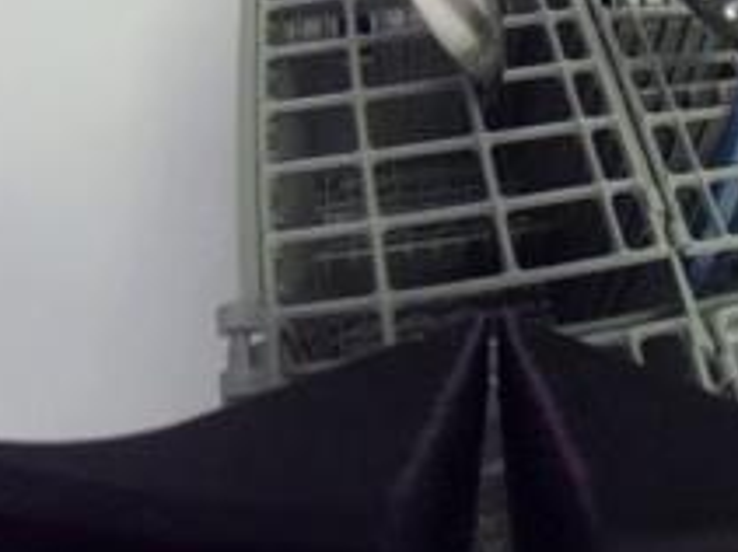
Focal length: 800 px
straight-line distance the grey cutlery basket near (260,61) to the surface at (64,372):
162 millimetres.
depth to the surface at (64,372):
261 millimetres.
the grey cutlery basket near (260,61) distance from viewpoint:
146 millimetres.
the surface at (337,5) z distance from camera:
155 millimetres.
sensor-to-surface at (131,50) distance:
324 millimetres.
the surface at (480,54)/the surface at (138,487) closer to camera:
The surface at (138,487).
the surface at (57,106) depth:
313 millimetres.
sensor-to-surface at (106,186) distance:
293 millimetres.
